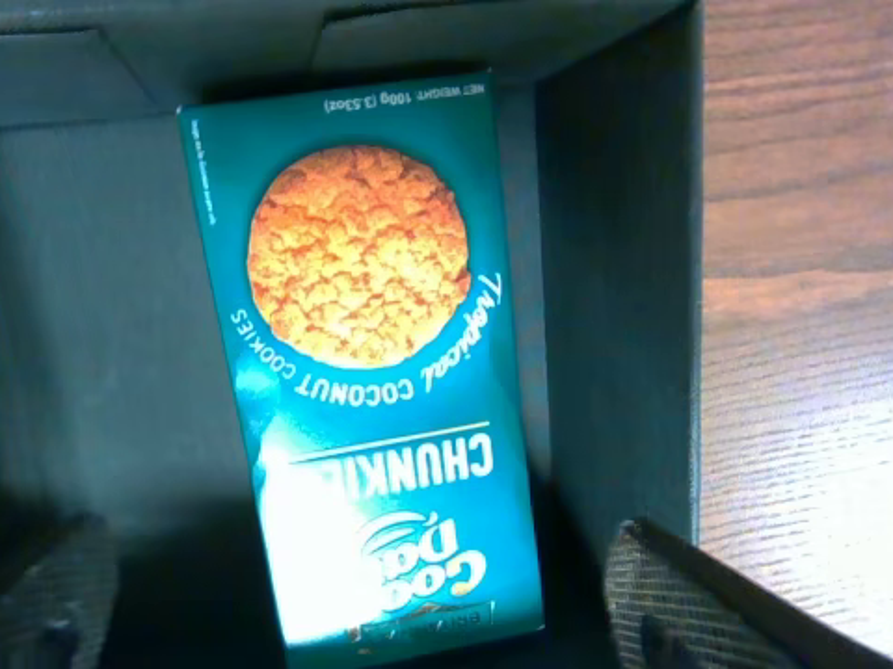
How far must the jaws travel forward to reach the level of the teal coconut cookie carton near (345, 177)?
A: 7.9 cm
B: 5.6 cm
A
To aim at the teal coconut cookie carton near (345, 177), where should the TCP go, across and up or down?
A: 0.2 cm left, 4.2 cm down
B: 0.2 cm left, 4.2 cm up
B
